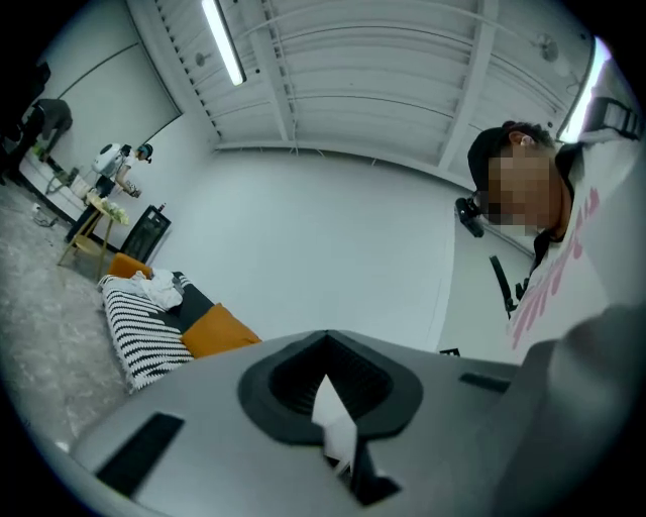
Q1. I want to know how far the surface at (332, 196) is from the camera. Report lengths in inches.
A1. 50.7 inches

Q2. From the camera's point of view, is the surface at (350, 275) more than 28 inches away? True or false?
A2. True

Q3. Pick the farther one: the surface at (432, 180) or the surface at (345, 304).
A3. The surface at (432, 180)

